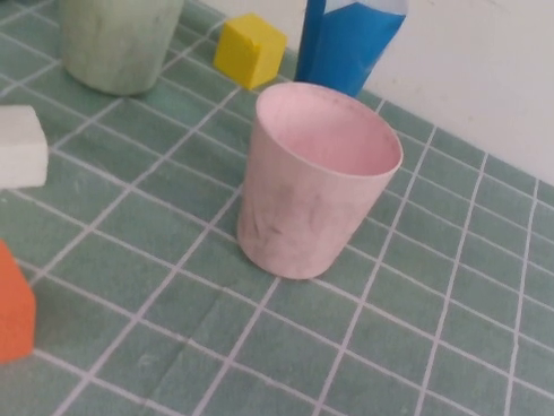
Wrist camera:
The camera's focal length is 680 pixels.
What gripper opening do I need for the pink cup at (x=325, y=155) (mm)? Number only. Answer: 68
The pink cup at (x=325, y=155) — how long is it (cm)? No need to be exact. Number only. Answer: 10
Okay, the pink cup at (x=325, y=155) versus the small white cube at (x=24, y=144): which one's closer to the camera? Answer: small white cube
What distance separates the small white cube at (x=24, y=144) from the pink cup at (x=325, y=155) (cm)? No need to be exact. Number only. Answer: 16
